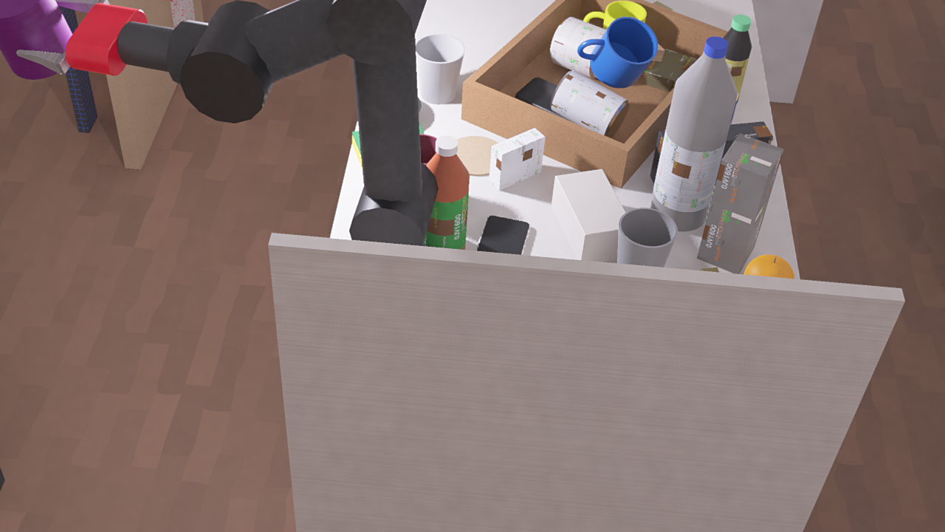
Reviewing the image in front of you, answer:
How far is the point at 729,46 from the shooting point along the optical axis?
195.6cm

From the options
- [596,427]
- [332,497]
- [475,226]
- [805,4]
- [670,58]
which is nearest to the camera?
[596,427]

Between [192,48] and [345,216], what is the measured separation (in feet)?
1.54

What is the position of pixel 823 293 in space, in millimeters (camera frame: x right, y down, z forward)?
(392, 31, 1325)

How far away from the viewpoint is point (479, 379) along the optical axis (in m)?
1.47

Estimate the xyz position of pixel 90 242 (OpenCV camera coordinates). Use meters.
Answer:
(-0.956, -0.058, 2.969)

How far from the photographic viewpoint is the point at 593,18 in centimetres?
218.8

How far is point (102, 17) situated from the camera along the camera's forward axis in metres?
1.44

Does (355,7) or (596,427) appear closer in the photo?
(355,7)

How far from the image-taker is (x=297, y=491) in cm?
167.3

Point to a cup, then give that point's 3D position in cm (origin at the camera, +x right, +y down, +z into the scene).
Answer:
[438,67], at (-5.5, -32.3, 193.0)

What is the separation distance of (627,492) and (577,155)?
0.55 meters

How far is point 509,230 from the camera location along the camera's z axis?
69.83 inches

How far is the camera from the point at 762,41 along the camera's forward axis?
3.39m

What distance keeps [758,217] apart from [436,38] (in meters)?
0.63

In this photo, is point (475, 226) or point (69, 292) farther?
point (69, 292)

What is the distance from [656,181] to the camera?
178.5 cm

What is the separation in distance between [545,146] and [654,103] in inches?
9.67
